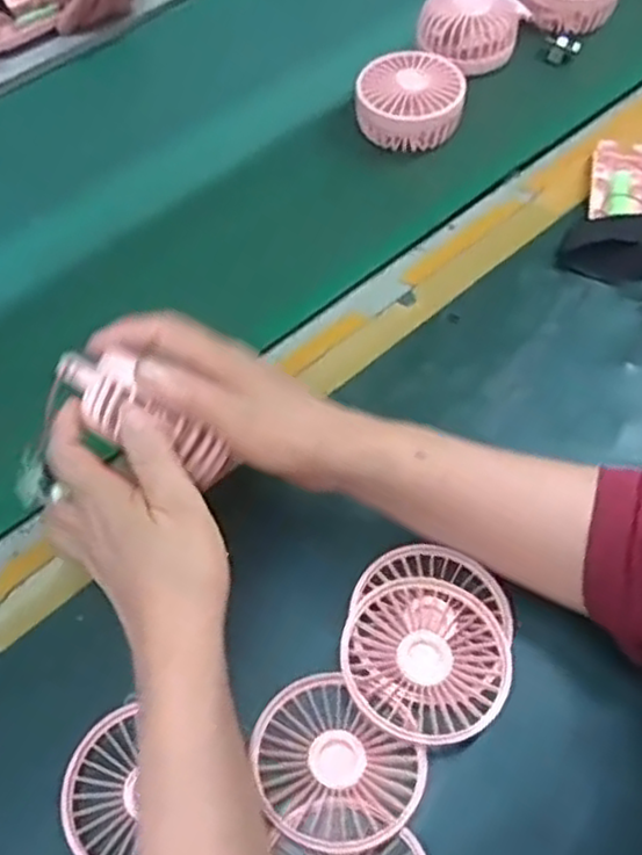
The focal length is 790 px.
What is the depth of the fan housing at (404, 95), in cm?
65.7
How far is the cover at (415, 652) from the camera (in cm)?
42.7
